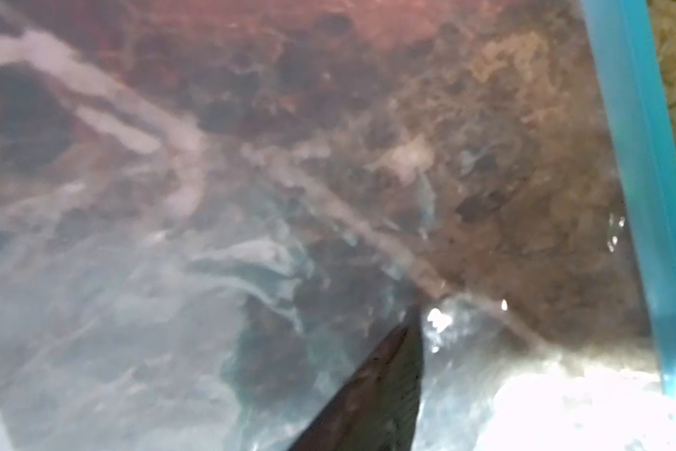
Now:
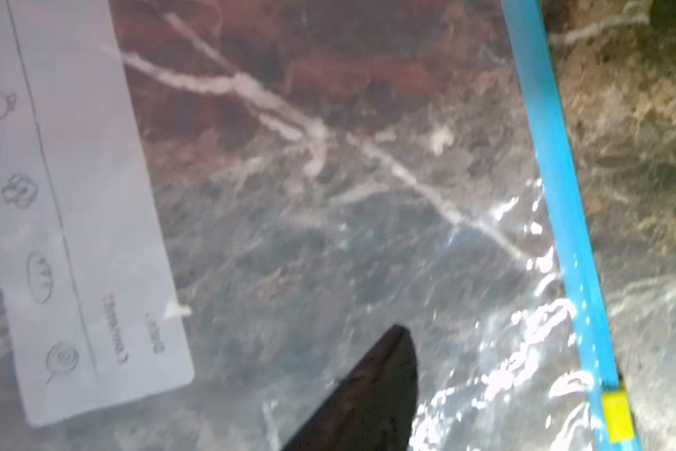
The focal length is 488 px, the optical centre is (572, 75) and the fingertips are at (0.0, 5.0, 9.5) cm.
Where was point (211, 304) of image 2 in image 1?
[12, 427]
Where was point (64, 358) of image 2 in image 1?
out of view
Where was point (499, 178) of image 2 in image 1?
[512, 223]
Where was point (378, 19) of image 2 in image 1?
out of view
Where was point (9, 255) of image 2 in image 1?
out of view
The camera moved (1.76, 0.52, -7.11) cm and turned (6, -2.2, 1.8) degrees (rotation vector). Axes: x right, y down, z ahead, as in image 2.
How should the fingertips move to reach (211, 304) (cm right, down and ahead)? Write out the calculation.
In image 1: (12, 427)
Lens distortion: small
With the camera's turn undone = (12, 427) rotated by (-6, 2.2, -1.8) degrees = (20, 512)
Parallax in y = 512 - 304 = 208 px
Pixels from centre = 512 - 75 = 437 px
Depth = (focal length * move down - pixels from centre * move ahead) / parallax = (488 * 0.52 - 437 * (-7.11)) / 208 = (253.76 - (-3107.07)) / 208 = 3360.83 / 208 = 16.2 cm
Right of the camera ≈ -12.0 cm
Down from the camera ≈ 7.1 cm
Offset = (right, down, depth) - fingertips = (-12.0, 7.1, 16.2) - (0.0, 5.0, 9.5) = (-12.0, 2.1, 6.7) cm
Between the fingers? no
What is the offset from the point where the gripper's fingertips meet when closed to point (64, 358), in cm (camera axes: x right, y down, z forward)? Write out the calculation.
In image 1: out of view, so can't triangulate
Depth by eye ≈ 15.9 cm
Right of the camera ≈ -16.6 cm
Down from the camera ≈ 8.7 cm
Offset = (right, down, depth) - fingertips = (-16.6, 8.7, 15.9) - (0.0, 5.0, 9.5) = (-16.6, 3.7, 6.4) cm
Between the fingers? no
